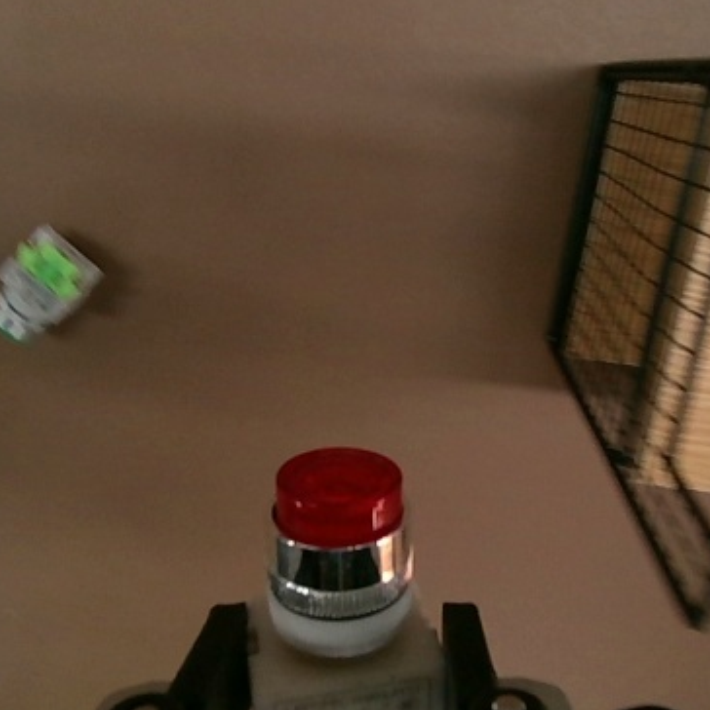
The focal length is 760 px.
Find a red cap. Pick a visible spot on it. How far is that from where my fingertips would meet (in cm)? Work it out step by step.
Where the fingertips would meet: pixel (346, 645), depth ≈ 16.4 cm
Red cap: pixel (338, 496), depth ≈ 13.3 cm
Ahead = object depth − fingertip depth = 13.3 − 16.4 = -3.1 cm
Right of the fingertips ≈ 0.1 cm
Down from the fingertips ≈ -3.8 cm
Straight-line distance = √(ahead² + right² + down²) = √((-3.1)² + 0.1² + (-3.8)²) = 4.9 cm
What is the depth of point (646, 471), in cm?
29.6
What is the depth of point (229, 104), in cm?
40.2
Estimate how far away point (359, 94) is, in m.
0.398
